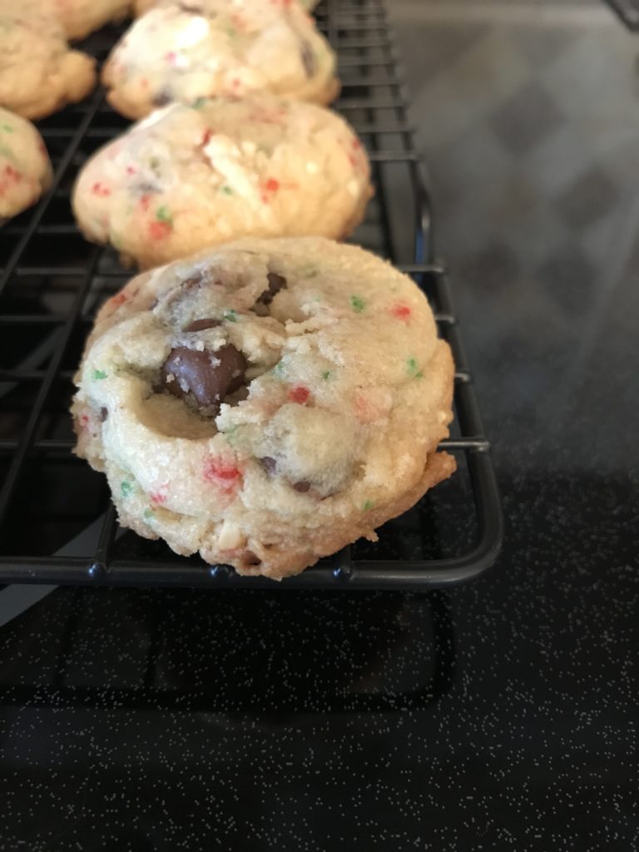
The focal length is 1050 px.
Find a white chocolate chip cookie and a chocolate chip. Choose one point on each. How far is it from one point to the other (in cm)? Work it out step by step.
White chocolate chip cookie: at (265, 401), depth ≈ 14.4 cm
Chocolate chip: at (204, 374), depth ≈ 14.7 cm
Difference in the image plane ≈ 1.0 cm
Depth difference = 14.7 - 14.4 = 0.3 cm
Straight-line distance = √(difference in the image plane² + depth difference²) = √(1.0² + 0.3²) = 1.0 cm
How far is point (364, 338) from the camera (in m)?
0.153
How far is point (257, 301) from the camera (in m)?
0.160
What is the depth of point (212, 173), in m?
0.188
